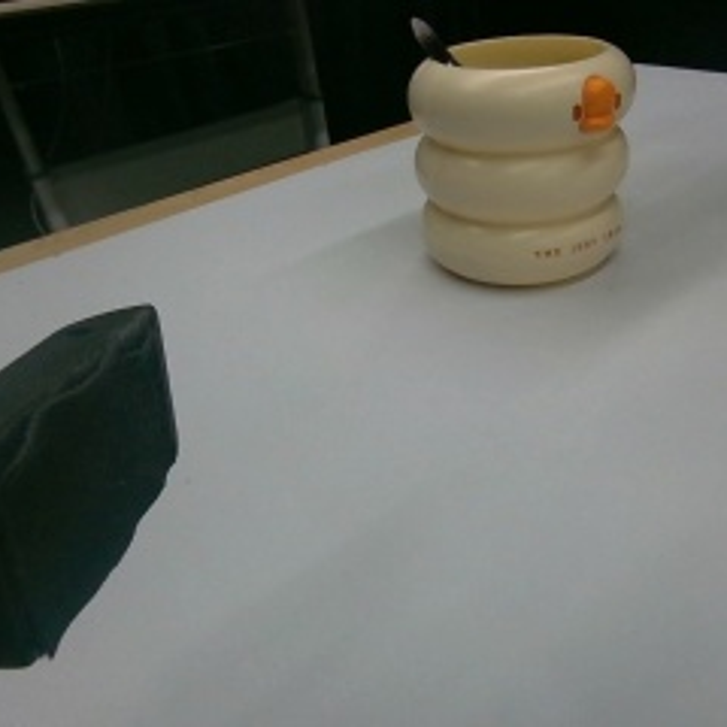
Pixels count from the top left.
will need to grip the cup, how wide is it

Approximately 9.7 cm

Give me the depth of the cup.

Approximately 26.9 cm

